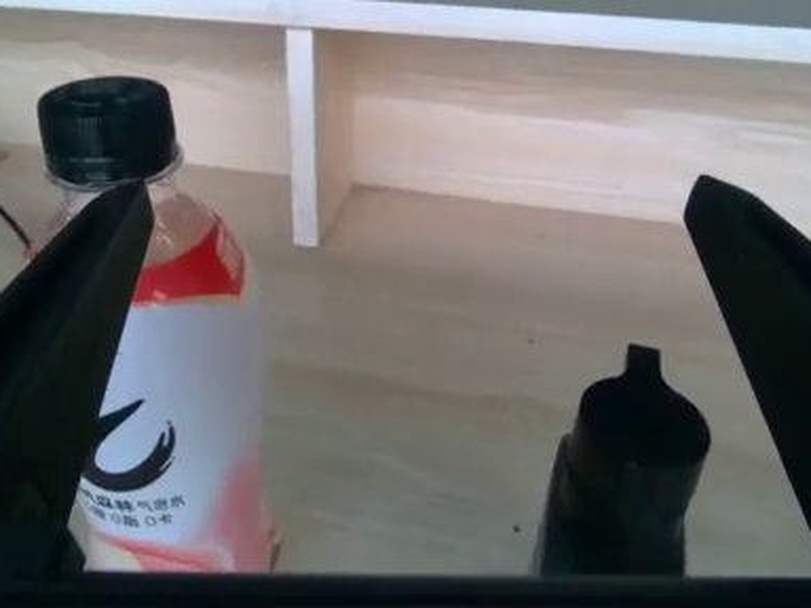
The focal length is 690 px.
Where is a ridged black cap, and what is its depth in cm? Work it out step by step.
Position in the image: (106, 115)
Endpoints: (43, 141), (172, 119)
Size in pixels = √((172 - 43)² + (141 - 119)²) = 131 px
True size ≈ 2.8 cm
Distance = focal length × true size / size in pixels = 690 × 2.8 / 131 = 14.7 cm
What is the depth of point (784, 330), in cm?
9.6
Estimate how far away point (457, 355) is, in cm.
34.8
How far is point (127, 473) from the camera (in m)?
0.17
